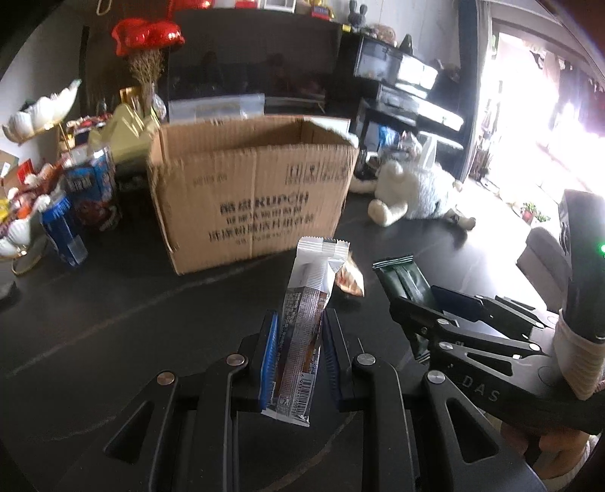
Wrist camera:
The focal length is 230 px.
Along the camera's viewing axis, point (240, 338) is 22.2 centimeters out.
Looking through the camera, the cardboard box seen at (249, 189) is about 22.4 centimeters away.
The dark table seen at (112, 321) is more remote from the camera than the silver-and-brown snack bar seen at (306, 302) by 8.0 centimeters.
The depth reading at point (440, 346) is 8.9 centimeters.
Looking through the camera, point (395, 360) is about 22.1 centimeters away.
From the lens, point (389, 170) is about 41.0 centimeters away.
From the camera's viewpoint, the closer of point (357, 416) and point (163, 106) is point (357, 416).
